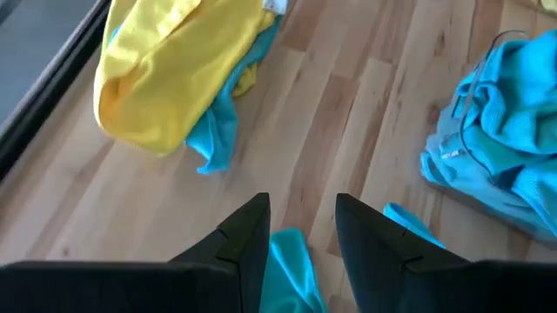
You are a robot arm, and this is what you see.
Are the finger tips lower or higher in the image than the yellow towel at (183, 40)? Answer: lower
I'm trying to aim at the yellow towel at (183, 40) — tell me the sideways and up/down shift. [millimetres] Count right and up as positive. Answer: [-127, 74]
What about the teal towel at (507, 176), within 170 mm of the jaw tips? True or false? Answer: false
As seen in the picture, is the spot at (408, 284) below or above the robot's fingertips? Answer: below
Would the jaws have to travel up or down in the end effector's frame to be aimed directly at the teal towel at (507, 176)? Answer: down
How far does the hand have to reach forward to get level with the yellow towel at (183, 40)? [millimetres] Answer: 265
